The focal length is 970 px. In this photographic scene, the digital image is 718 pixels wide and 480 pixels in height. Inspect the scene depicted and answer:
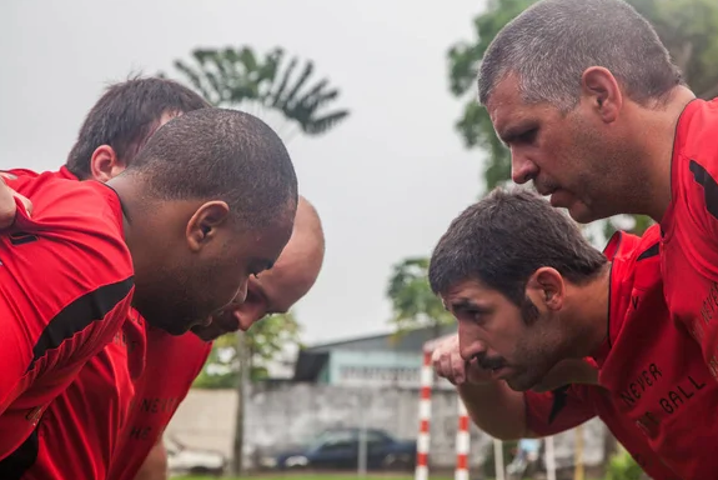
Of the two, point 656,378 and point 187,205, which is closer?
point 187,205

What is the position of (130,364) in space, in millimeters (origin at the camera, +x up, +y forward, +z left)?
(-448, 3502, 825)

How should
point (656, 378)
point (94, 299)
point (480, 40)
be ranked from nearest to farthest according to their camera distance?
point (94, 299) < point (656, 378) < point (480, 40)

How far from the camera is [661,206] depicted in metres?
2.76

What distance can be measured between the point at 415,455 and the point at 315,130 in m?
9.38

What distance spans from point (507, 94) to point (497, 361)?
115 cm

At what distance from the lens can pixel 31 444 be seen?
2.92 m

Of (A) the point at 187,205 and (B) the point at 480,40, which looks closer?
(A) the point at 187,205

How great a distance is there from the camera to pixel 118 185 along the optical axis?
2738 millimetres

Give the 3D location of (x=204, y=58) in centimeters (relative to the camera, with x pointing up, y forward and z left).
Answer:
(504, 2690, 430)

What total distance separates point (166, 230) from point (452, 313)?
1.38 meters

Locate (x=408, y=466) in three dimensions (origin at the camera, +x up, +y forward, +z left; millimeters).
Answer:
(-6237, 26692, -1375)

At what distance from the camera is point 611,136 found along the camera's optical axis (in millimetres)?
2764

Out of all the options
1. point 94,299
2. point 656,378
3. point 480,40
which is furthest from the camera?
point 480,40

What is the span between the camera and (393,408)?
2700cm

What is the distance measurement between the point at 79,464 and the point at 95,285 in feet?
3.92

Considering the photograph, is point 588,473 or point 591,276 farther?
point 588,473

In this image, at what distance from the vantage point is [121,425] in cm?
340

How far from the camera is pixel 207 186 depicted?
2723mm

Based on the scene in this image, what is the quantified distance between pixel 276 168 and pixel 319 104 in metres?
24.0

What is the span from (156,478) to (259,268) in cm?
190

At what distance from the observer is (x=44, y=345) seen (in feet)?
7.10

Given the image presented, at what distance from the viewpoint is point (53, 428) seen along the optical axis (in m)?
3.08
